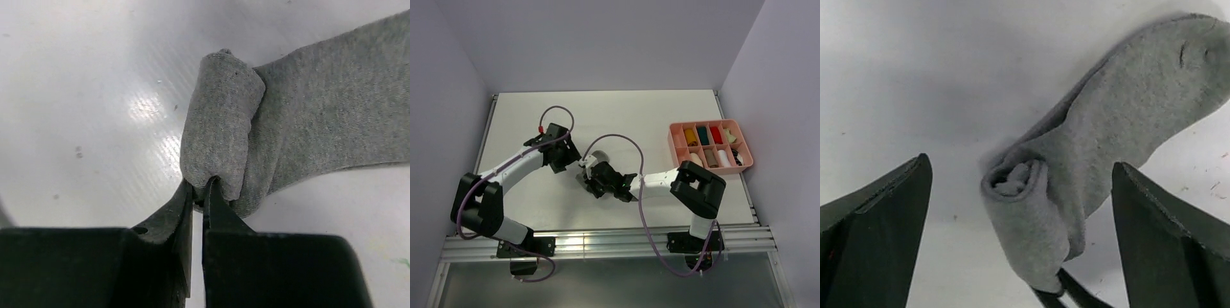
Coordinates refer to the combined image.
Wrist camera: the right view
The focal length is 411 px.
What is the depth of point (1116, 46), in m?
0.23
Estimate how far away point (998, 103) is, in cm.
21.5
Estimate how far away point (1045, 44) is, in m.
0.21
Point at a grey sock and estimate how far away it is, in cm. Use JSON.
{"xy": [1143, 96], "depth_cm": 24.2}
